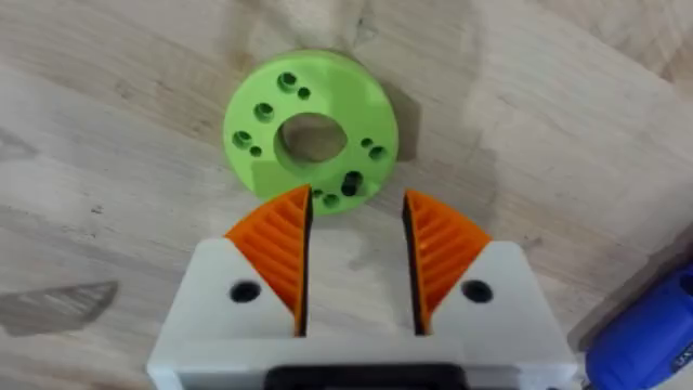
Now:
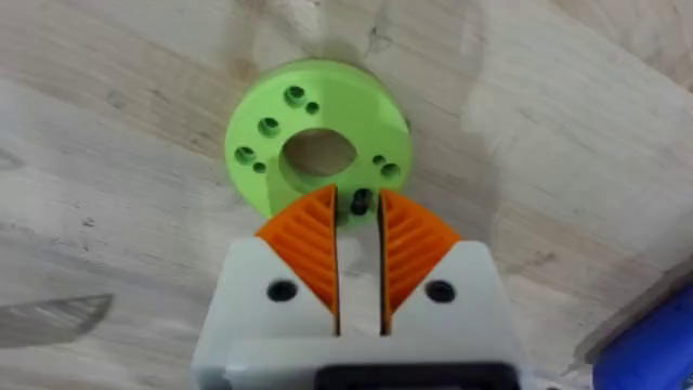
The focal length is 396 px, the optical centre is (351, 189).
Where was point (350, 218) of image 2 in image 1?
[341, 199]
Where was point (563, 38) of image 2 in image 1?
[537, 27]
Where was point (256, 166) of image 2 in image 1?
[252, 150]
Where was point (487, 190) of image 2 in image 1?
[473, 174]
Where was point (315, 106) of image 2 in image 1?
[307, 91]
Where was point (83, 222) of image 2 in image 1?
[92, 209]
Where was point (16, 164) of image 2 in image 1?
[31, 152]
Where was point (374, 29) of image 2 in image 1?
[360, 21]
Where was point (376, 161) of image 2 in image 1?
[364, 144]
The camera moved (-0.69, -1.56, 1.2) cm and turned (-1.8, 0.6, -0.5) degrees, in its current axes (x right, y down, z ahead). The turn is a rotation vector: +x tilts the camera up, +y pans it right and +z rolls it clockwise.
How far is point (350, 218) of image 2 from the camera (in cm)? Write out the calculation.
In image 1: (341, 199)
Lens distortion: small
With the camera's turn undone = (341, 199) rotated by (1.8, -0.6, 0.5) degrees = (337, 186)
Disparity in y = 186 - 218 = -32 px
Pixels from centre = 186 - 189 = -3 px
Depth = (focal length * move down - pixels from centre * move ahead) / disparity = (396 * (-1.56) - (-3) * 1.2) / (-32) = (-617.76 - (-3.6)) / (-32) = -614.16 / (-32) = 19.2 cm
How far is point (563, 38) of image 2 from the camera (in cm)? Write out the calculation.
In image 1: (537, 27)
Lens distortion: small
With the camera's turn undone = (537, 27) rotated by (1.8, -0.6, 0.5) degrees = (536, 15)
Disparity in x = 536 - 563 = -27 px
Pixels from centre = 536 - 351 = 185 px
Depth = (focal length * move right - pixels from centre * move ahead) / disparity = (396 * (-0.69) - 185 * 1.2) / (-27) = (-273.24 - 222) / (-27) = -495.24 / (-27) = 18.3 cm
